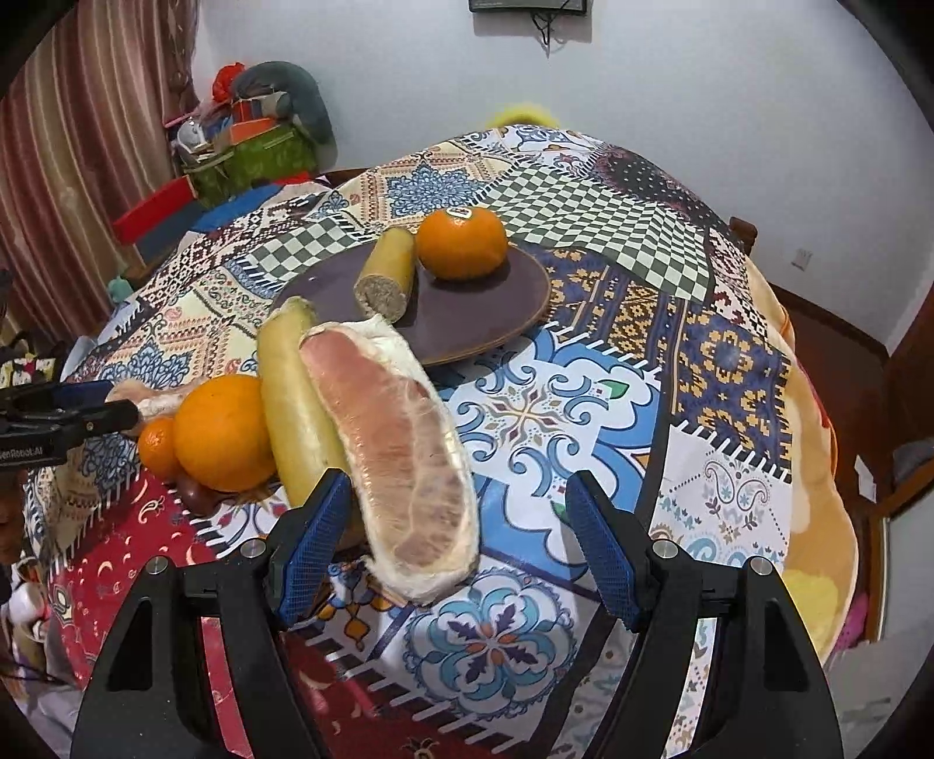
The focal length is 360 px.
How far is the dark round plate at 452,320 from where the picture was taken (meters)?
It's 0.222 meters away.

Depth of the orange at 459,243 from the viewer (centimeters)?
Somewhere near 22.9 centimeters.

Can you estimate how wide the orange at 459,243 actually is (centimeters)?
Around 6.5 centimeters, I'd say.

